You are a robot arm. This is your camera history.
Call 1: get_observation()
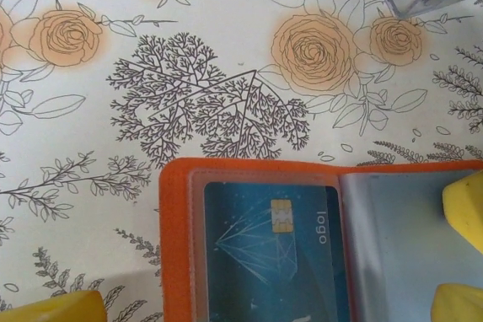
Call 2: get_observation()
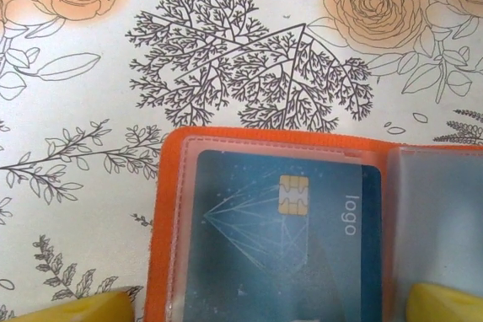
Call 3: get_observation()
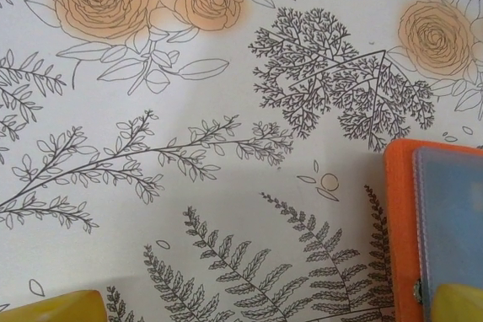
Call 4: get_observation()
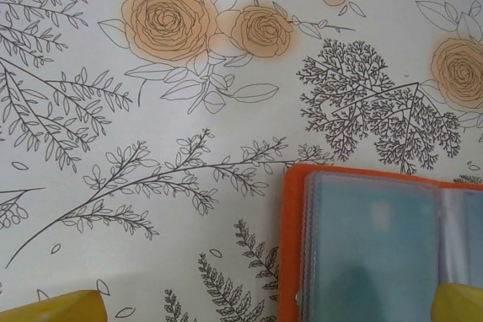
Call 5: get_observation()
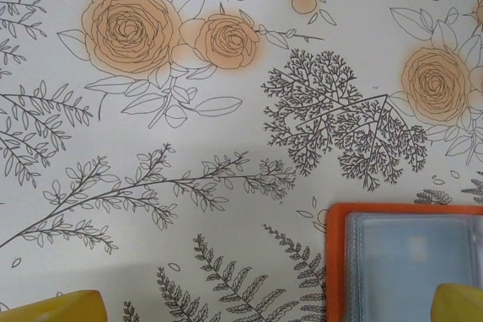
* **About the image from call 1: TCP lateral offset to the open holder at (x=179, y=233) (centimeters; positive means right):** -2.9
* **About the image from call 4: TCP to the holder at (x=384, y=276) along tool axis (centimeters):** 2.8
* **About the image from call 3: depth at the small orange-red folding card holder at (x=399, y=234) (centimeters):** 10.9
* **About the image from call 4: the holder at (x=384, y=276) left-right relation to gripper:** right
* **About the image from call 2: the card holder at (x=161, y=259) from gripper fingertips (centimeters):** 3.3
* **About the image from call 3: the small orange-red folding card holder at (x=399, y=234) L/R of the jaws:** right
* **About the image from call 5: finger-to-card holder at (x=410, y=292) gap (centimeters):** 7.9
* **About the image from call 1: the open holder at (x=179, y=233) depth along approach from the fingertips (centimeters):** 2.0
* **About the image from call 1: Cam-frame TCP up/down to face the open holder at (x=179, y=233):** up
